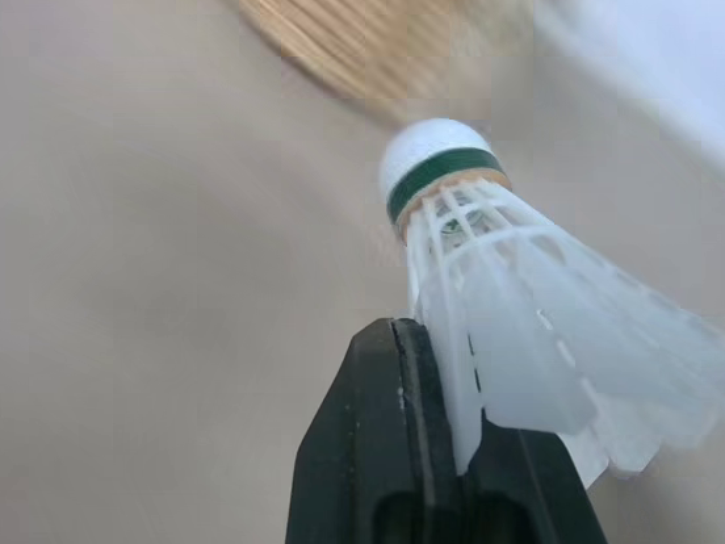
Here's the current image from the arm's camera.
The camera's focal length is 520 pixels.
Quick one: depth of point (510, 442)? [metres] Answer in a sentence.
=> The distance from the camera to point (510, 442) is 0.060 m.
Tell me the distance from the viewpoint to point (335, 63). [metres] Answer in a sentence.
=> The distance from the camera to point (335, 63) is 0.349 m.
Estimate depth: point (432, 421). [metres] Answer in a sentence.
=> The z-distance from the camera to point (432, 421) is 0.062 m.
